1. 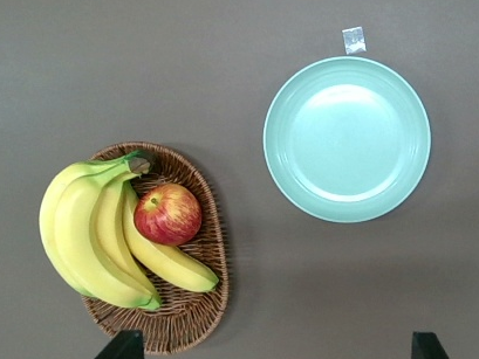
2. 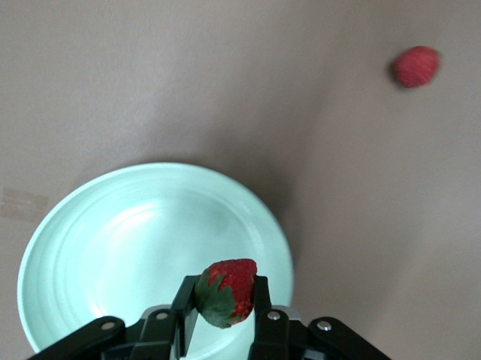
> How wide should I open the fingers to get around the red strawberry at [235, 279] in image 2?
2.8 cm
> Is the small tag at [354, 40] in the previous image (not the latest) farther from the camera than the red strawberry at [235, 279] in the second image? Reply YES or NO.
YES
